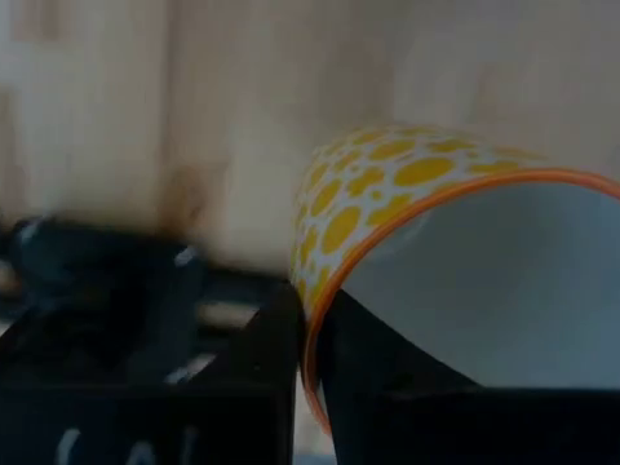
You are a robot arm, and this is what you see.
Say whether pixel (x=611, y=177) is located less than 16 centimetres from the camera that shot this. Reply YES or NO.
NO
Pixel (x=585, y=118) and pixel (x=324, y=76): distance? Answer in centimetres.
16.9 centimetres
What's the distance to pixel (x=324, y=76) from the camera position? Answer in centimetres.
25.7 centimetres
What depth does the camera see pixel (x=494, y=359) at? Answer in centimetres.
13.7 centimetres
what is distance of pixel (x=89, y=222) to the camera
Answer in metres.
0.283 metres
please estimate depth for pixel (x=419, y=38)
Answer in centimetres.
25.3 centimetres
